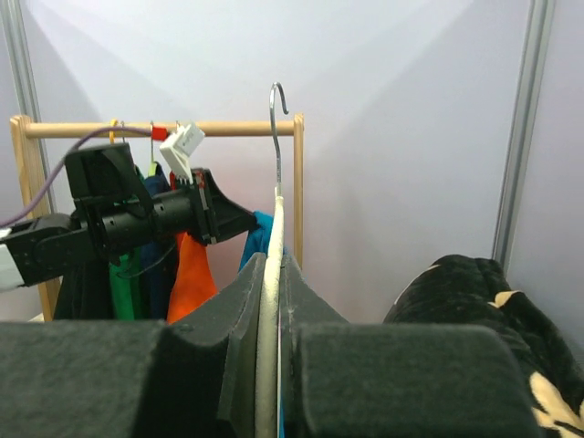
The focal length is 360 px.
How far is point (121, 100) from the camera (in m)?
0.918
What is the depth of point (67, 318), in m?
0.530
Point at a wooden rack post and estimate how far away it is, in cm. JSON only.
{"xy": [25, 131], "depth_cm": 65.0}
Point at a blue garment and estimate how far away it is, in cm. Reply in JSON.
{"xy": [159, 278], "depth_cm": 51.4}
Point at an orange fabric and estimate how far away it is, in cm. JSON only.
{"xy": [193, 287], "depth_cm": 50.2}
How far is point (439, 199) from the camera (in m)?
0.784
